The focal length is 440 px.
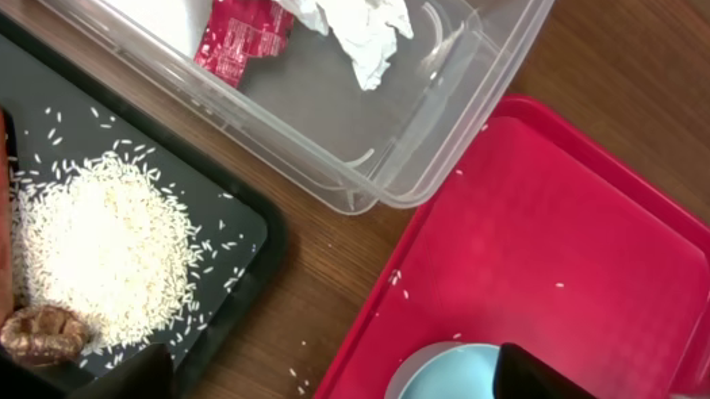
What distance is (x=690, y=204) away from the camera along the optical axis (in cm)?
40.3

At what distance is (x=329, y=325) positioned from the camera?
1.040 ft

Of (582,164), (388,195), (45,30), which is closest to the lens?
(388,195)

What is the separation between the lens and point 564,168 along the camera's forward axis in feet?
1.21

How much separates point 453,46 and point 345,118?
0.335ft

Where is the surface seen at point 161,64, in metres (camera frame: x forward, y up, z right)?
(0.280, 0.087, -0.125)

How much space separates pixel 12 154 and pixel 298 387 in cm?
24.4

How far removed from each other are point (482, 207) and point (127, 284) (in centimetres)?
26.2

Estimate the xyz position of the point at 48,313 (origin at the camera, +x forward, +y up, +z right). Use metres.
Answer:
(0.257, -0.069, -0.187)

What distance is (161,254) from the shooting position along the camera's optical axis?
0.29m

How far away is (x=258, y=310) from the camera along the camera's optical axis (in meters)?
0.30

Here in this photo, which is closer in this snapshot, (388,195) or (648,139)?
(388,195)

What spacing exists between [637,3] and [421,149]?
0.25 meters

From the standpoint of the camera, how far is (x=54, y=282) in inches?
10.65

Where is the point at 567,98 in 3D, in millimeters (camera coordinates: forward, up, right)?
(373, 84, 177)

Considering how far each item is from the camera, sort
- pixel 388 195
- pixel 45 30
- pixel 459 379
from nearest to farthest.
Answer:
pixel 388 195, pixel 45 30, pixel 459 379

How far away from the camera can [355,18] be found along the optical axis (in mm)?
298

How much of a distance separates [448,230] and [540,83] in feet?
0.48

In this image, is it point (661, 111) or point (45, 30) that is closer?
point (45, 30)

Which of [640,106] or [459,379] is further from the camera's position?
[640,106]

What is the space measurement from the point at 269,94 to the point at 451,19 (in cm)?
15.0

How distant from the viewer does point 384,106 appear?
0.33 meters

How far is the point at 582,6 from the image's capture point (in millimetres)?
381
